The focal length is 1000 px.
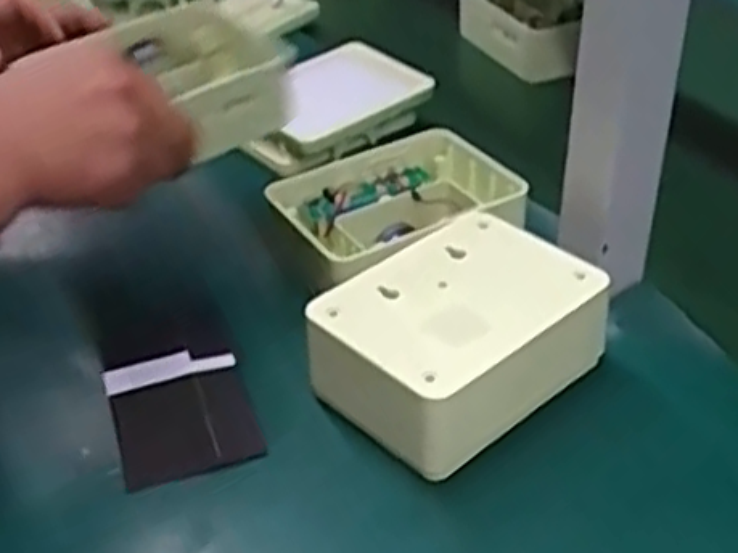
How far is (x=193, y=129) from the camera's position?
0.572 meters

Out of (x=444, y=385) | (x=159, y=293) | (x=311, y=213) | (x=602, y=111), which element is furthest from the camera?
(x=159, y=293)

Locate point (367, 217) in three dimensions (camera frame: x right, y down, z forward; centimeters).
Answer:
(-0.1, -3.7, 63.7)

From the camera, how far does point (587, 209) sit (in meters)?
0.567

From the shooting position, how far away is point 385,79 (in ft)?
2.815

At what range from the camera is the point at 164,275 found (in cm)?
75.0

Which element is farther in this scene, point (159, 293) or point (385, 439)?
point (159, 293)

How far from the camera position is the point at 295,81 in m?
0.761

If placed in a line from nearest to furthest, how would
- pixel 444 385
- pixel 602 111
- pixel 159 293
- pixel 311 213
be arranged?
pixel 444 385 < pixel 602 111 < pixel 311 213 < pixel 159 293

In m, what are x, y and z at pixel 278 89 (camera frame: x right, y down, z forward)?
(-0.057, -0.119, 0.635)

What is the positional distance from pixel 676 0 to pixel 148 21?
35.4 cm

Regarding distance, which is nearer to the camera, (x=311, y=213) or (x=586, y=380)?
(x=586, y=380)

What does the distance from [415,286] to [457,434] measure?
0.090 m

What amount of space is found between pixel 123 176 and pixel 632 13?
10.66 inches

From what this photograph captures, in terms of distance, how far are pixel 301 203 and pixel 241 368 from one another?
0.126 meters

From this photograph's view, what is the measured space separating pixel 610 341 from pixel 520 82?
0.384 m

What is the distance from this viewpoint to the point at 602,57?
1.669ft

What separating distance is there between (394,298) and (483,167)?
17.0cm

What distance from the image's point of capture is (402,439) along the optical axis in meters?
0.475

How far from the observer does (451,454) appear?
0.488m

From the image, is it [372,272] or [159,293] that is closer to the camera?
[372,272]

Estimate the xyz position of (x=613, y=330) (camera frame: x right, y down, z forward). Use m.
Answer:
(0.140, 0.031, 0.575)

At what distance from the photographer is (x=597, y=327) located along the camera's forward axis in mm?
533
